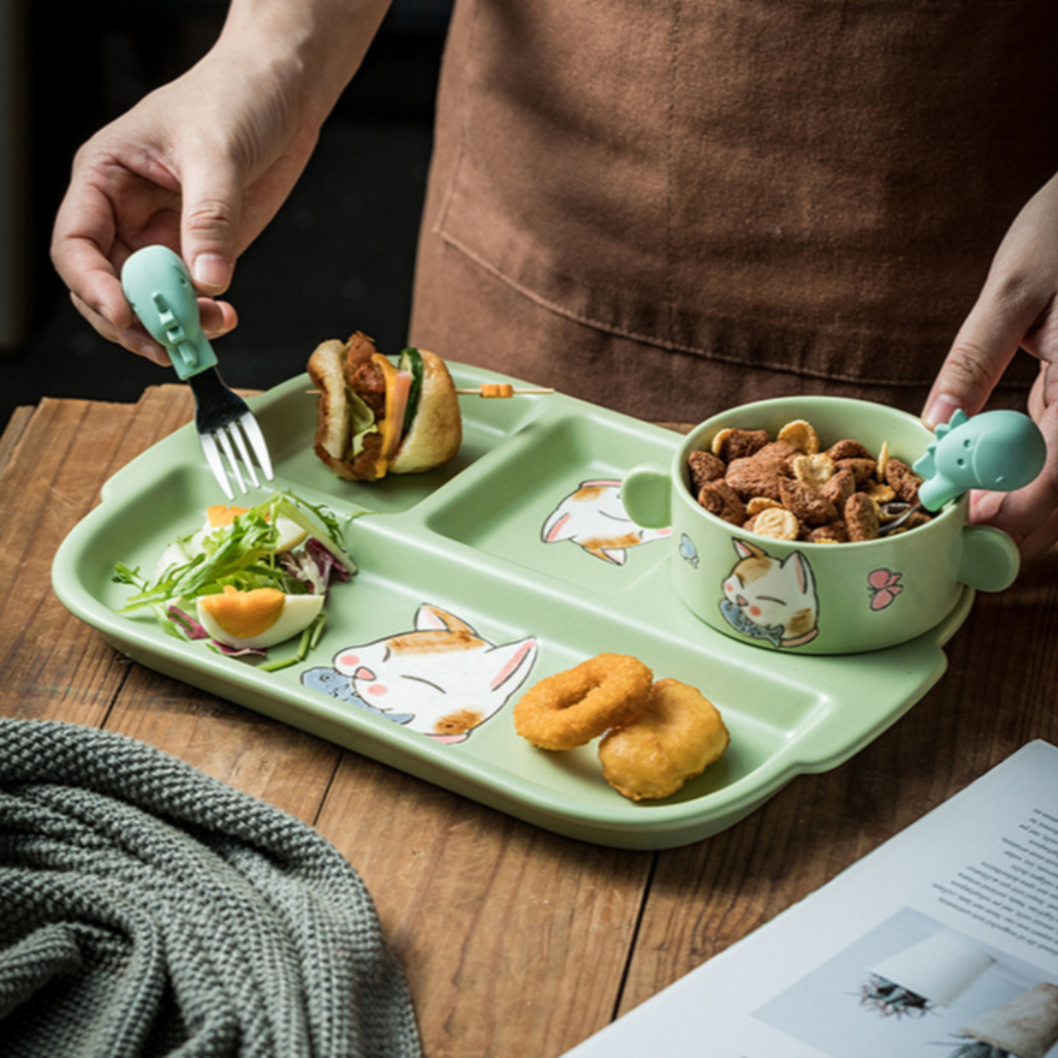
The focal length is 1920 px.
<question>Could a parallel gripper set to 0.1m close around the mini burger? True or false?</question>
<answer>true</answer>
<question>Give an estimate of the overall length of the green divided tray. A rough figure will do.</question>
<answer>0.30m</answer>
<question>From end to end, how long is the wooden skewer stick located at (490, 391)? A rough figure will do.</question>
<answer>0.10m</answer>
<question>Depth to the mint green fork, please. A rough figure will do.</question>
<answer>0.73m</answer>
